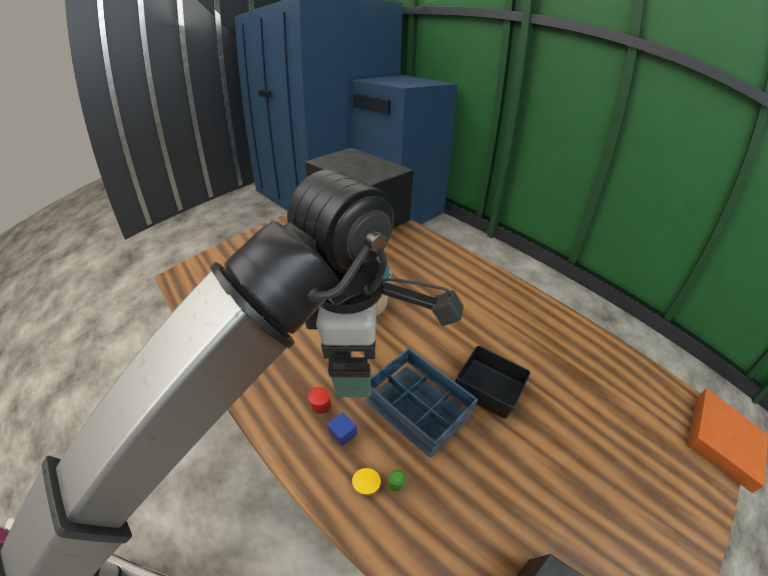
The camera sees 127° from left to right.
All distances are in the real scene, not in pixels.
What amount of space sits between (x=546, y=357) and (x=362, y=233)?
0.792 m

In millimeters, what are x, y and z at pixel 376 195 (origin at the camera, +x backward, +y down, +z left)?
(-258, -71, 6)

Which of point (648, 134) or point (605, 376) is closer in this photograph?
point (605, 376)

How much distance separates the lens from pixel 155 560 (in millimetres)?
905

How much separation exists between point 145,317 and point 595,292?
10.514 feet

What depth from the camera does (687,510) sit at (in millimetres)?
474

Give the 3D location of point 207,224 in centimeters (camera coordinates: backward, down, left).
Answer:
(-284.9, -58.1, 161.5)

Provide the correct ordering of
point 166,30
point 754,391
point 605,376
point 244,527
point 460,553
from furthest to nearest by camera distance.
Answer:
point 166,30, point 754,391, point 244,527, point 605,376, point 460,553

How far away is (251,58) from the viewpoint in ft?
7.478

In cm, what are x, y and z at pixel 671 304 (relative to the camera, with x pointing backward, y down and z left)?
(-182.6, 11.5, -200.3)

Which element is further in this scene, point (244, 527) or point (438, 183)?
point (438, 183)

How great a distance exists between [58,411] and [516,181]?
11.550ft

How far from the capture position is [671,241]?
5.531ft

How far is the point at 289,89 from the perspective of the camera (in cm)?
212.3

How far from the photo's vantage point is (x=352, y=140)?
2.531 metres

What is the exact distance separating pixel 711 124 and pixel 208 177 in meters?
4.071

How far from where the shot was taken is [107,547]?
19.6 cm

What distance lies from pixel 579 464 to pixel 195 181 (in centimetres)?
362.6

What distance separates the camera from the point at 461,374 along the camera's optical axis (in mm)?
780

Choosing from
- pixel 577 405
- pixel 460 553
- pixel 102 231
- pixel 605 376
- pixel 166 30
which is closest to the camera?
pixel 460 553

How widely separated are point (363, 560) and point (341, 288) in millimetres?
552

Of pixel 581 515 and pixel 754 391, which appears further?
pixel 754 391

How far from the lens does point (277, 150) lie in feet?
8.651
